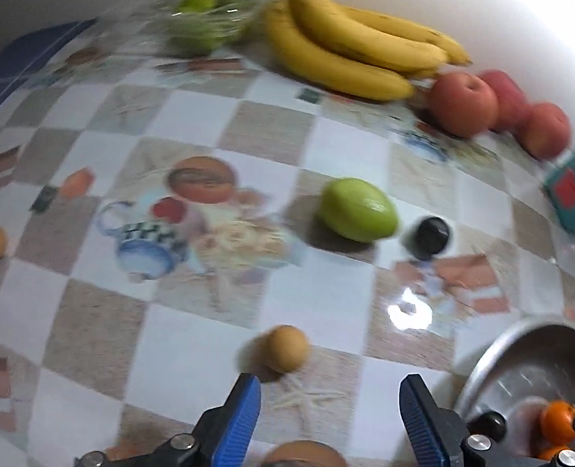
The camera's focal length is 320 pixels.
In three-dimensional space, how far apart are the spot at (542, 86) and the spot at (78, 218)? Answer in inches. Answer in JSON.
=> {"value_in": 21.6}
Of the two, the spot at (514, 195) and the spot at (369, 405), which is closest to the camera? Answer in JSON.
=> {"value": "spot at (369, 405)"}
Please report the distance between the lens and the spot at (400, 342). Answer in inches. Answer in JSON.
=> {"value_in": 7.4}
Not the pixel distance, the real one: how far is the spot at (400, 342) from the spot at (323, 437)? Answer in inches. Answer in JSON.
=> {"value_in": 3.1}
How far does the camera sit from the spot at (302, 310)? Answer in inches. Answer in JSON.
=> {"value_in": 7.5}
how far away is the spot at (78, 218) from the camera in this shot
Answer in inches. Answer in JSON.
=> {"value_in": 8.0}
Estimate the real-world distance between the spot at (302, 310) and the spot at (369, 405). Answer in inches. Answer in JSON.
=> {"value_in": 2.8}
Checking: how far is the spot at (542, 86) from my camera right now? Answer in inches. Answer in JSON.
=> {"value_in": 12.3}
